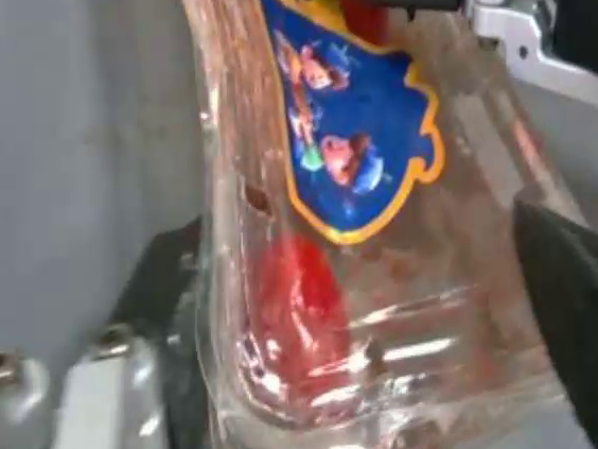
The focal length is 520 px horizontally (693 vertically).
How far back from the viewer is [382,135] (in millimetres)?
139

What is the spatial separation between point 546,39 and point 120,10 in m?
0.124

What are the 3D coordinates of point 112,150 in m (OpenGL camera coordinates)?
(-0.048, 0.015, -0.138)

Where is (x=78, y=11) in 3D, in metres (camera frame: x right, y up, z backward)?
(-0.066, 0.048, -0.161)

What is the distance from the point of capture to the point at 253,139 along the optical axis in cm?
13.6

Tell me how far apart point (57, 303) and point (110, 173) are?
3.0 cm

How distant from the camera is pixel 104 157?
137 millimetres

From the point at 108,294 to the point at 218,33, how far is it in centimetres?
6.2

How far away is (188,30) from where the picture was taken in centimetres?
16.6

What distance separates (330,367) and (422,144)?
0.182 feet

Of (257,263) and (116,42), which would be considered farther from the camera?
(116,42)

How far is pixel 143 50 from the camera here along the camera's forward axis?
15.8cm

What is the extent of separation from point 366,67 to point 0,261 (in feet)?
0.320

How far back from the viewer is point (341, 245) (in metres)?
0.131

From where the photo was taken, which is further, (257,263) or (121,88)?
(121,88)

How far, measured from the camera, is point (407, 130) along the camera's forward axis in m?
0.143

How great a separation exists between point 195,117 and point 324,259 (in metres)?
0.051

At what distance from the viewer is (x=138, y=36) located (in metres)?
0.160

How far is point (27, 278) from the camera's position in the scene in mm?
117

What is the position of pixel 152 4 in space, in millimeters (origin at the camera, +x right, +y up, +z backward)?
(-46, 53, -169)
